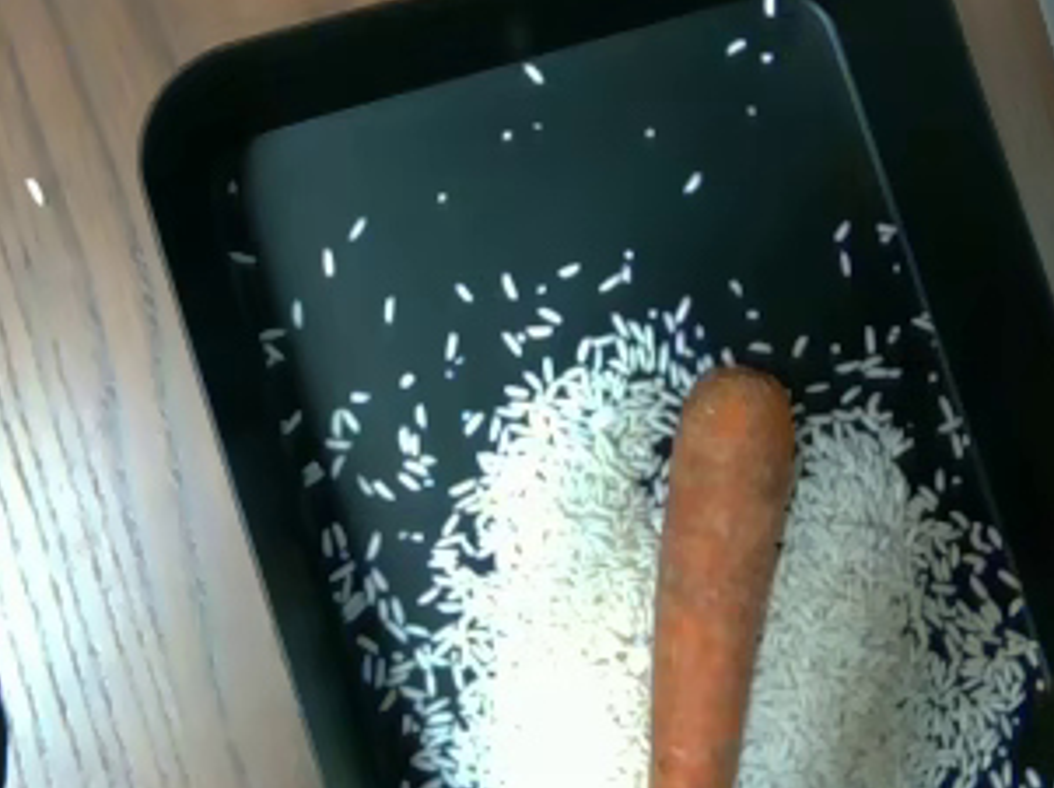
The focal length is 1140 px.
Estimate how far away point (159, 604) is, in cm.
26.6
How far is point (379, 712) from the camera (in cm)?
26.8
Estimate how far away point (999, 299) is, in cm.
27.8
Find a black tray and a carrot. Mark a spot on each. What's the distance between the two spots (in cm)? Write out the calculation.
Black tray: pixel (369, 110), depth ≈ 28.1 cm
Carrot: pixel (737, 425), depth ≈ 26.0 cm
Difference in the image plane ≈ 11.5 cm
Depth difference = 28.1 − 26.0 = 2.1 cm
Total distance = √(difference in the image plane² + depth difference²) = √(11.5² + 2.1²) = 11.7 cm
